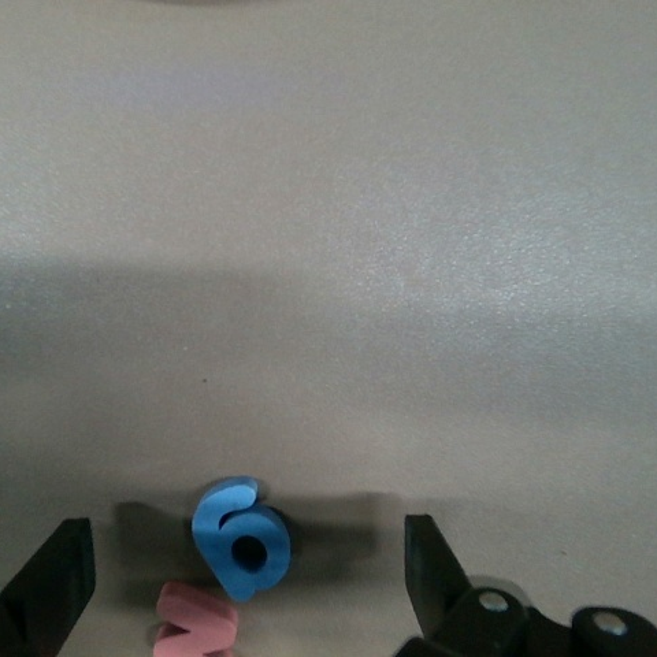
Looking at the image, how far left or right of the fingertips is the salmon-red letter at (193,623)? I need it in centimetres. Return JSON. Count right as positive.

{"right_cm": -1.6}

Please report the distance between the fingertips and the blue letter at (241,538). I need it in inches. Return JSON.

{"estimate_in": 0.3}

